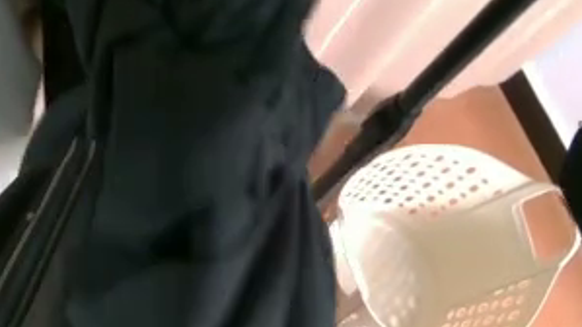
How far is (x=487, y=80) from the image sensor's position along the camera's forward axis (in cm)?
166.4

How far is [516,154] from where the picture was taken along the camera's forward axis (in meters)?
1.676

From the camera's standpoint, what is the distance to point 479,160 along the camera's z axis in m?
1.203

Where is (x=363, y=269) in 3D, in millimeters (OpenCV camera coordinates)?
(158, 232, 1388)

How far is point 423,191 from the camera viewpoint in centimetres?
132.8

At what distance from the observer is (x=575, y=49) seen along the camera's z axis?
1.509 meters

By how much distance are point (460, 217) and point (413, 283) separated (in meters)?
0.192

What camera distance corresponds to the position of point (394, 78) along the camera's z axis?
129.9 centimetres

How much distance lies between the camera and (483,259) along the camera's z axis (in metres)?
1.266

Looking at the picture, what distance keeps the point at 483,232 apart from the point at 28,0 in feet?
3.388

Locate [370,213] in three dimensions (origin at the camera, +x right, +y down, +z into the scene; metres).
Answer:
(0.178, 0.110, 1.416)

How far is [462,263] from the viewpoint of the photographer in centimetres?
132.3

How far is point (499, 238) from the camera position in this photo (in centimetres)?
123.4

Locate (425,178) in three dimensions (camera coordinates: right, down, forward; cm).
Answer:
(27.1, 2.9, 128.1)
